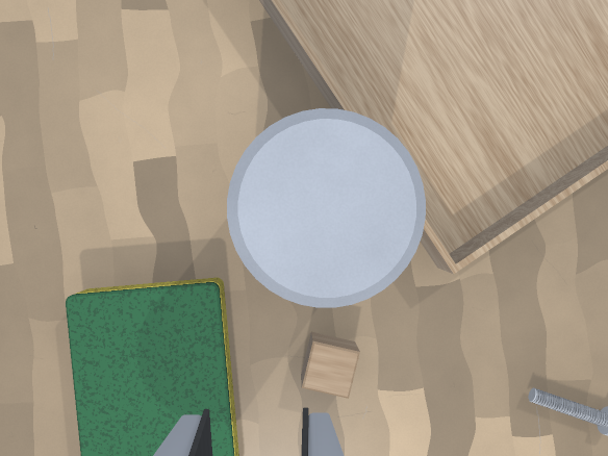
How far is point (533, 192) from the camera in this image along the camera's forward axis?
306 millimetres

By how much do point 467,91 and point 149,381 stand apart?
0.222 metres

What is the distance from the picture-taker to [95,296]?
0.280 m

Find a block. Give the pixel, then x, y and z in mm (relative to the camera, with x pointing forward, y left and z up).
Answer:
(329, 364), at (285, -13, -68)

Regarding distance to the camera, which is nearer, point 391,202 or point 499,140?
point 391,202

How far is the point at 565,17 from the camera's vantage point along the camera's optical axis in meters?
0.304

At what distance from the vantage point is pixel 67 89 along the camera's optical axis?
0.989 feet

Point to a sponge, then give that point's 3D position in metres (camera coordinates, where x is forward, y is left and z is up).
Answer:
(150,373), at (0.282, 0.075, -0.071)

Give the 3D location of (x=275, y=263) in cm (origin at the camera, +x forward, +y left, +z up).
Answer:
(18.5, 0.9, -1.2)

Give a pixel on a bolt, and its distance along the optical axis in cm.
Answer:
[602,418], 30.3 cm

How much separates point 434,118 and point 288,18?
0.304 ft

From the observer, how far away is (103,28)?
11.85 inches

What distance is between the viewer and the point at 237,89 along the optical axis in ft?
0.996

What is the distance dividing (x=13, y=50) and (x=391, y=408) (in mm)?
276

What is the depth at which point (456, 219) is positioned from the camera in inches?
12.03

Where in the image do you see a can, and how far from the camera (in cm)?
(326, 207), 18.5 cm

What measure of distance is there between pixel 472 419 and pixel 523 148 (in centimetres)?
15.0

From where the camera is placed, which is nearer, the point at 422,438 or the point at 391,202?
the point at 391,202

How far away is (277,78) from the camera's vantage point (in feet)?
0.997

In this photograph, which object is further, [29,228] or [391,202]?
[29,228]

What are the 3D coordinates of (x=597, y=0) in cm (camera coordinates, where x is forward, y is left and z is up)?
(30.4, -15.7, 12.2)
